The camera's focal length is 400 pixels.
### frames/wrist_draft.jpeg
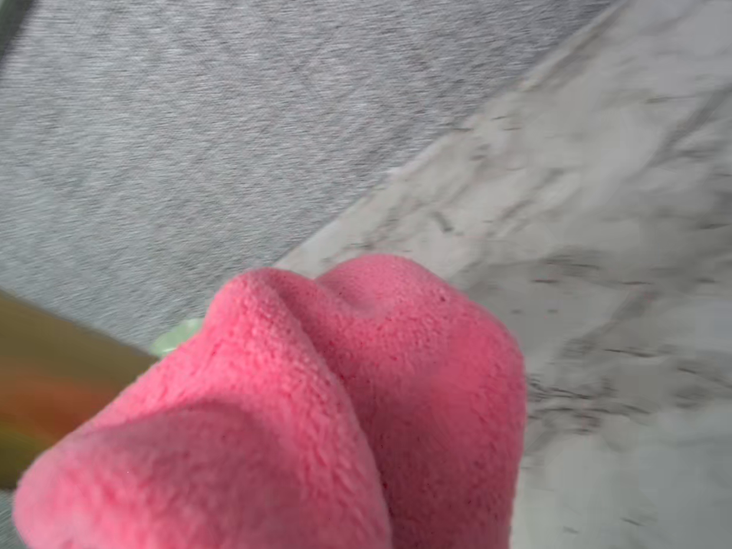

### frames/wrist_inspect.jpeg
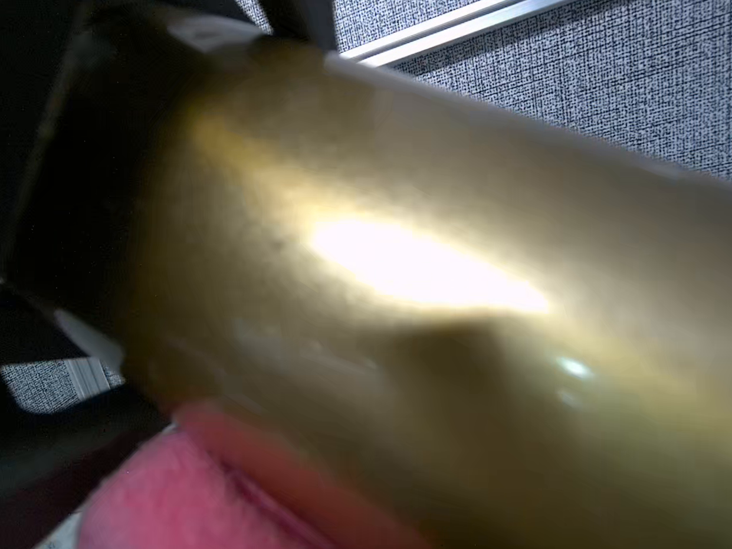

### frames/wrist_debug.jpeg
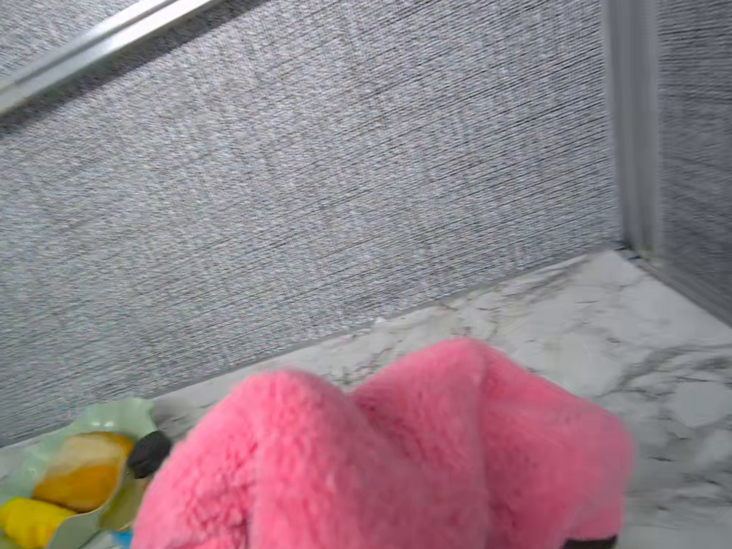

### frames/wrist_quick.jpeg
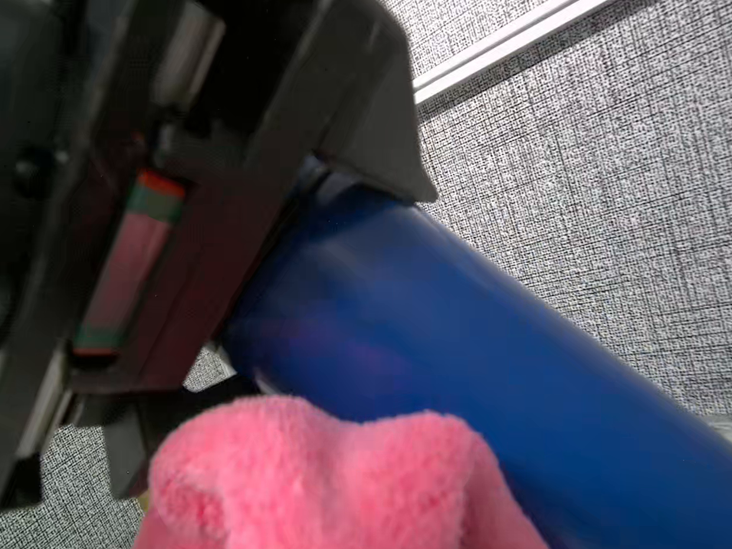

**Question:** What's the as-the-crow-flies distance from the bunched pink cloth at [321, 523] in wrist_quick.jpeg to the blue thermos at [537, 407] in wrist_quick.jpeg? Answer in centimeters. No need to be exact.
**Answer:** 5 cm

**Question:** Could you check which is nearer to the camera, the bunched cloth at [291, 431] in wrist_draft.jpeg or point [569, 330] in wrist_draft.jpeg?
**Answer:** the bunched cloth at [291, 431] in wrist_draft.jpeg

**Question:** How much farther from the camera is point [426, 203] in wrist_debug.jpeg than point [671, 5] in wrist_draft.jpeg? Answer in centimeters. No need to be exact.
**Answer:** 13 cm

